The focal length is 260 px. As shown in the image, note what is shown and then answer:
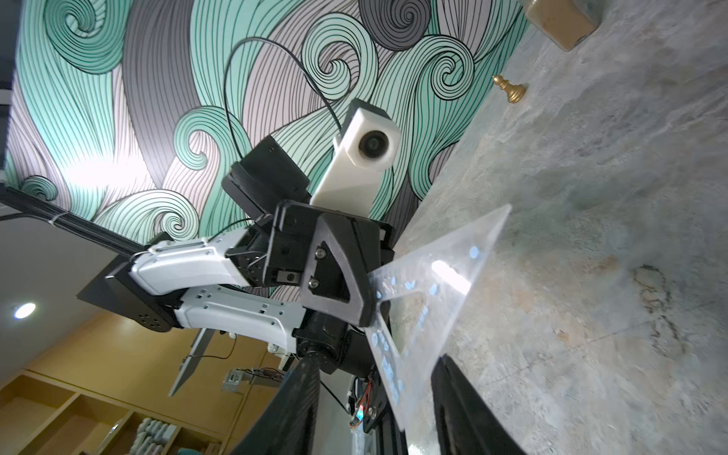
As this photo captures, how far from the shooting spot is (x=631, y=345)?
0.162m

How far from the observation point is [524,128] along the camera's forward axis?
0.359m

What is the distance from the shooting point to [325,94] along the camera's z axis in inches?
23.88

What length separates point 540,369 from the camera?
205 millimetres

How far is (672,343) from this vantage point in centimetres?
14.6

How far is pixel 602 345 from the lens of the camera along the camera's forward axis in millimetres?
175

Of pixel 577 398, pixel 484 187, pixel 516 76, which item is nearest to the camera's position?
pixel 577 398

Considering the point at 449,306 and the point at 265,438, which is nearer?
the point at 265,438

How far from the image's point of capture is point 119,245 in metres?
0.664

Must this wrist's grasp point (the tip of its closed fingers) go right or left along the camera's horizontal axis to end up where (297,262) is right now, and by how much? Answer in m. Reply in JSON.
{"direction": "left", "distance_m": 0.057}

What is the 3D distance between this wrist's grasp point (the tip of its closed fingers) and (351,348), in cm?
38.0

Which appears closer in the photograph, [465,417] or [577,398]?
[465,417]

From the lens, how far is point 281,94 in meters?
0.605

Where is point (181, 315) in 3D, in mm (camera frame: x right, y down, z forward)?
(-292, 130, 392)

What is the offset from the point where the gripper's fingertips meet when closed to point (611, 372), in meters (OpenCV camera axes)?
(0.155, 0.039, 0.069)

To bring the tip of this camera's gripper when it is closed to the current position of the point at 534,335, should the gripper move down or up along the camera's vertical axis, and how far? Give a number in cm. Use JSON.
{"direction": "down", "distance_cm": 3.9}

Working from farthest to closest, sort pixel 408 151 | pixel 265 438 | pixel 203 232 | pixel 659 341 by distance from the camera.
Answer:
pixel 203 232 > pixel 408 151 > pixel 659 341 > pixel 265 438

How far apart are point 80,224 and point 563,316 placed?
39.66 inches

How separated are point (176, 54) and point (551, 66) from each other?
2.417 ft

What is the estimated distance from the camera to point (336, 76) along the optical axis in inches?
23.41

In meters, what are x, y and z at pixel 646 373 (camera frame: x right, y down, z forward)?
(0.163, 0.082, 0.150)

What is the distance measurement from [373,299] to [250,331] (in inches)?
13.49

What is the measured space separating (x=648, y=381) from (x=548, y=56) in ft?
1.342

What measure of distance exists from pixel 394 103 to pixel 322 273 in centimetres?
53.7

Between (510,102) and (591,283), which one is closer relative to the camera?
(591,283)

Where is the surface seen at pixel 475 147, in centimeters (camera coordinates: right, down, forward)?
(20.1, -13.8, 48.8)

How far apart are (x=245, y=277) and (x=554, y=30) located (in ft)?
1.624
